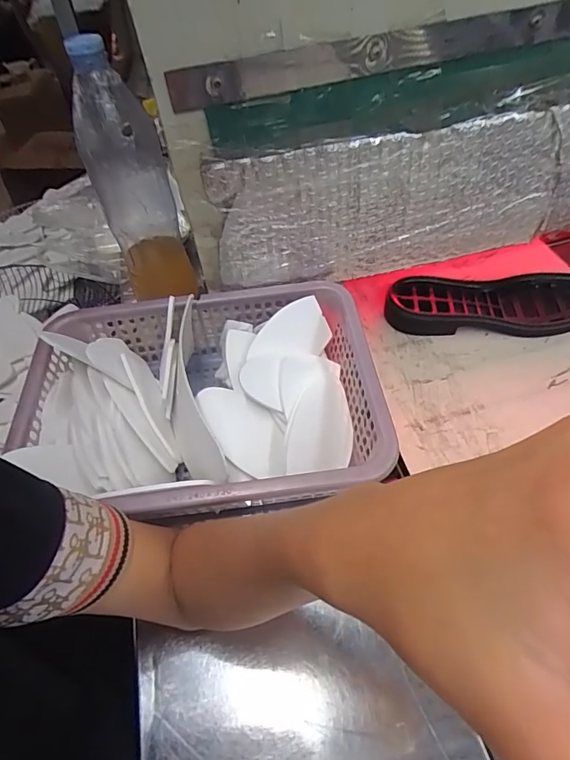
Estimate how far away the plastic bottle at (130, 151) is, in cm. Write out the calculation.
Endpoints: (81, 33), (169, 297)
Actual size: about 30.1 cm
Apparent size = sqrt((169 - 81)^2 + (297 - 33)^2) = 278 px
Focal length: about 450 px
Distance = focal length * actual size / apparent size = 450 * 30.1 / 278 = 48.7 cm
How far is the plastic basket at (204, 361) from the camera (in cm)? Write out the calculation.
Endpoints: (5, 449), (388, 404)
Actual size: about 38.2 cm
Apparent size = sqrt((388 - 5)^2 + (449 - 404)^2) = 386 px
Distance = focal length * actual size / apparent size = 450 * 38.2 / 386 = 44.5 cm
